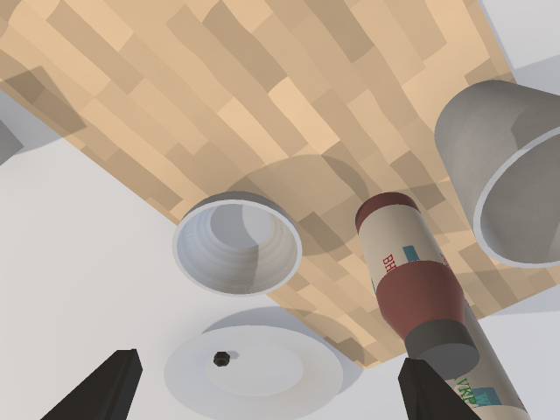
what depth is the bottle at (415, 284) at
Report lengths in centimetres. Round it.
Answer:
19 cm.
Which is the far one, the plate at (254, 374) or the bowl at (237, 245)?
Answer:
The more distant is the plate.
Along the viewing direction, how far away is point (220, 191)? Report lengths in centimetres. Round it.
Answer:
Somewhere near 25 cm.
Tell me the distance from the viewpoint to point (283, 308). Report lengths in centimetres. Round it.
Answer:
Estimated at 32 cm.
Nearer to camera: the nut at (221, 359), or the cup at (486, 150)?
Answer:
The cup is the nearer one.
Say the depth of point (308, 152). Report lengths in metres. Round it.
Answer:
It's 0.23 m away.
